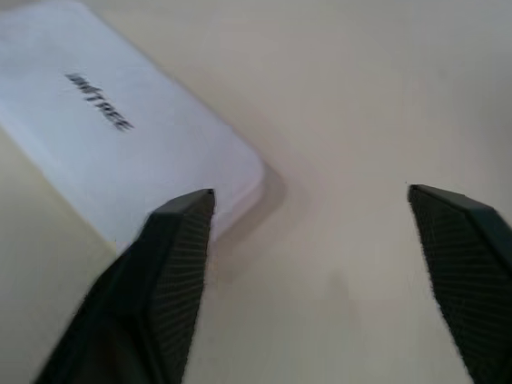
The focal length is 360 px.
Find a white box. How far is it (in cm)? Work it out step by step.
Pixel: (118, 136)
Edge pixels: (53, 184), (161, 74)
Span in pixels = sqrt((161 - 53)^2 + (184 - 74)^2) = 154 px
Actual span: about 8.1 cm
Distance from the camera = focal length * actual span / span in pixels = 360 * 8.1 / 154 = 18.9 cm
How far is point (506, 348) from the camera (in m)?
0.061
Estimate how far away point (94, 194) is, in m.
0.156
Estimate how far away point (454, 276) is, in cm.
7.7
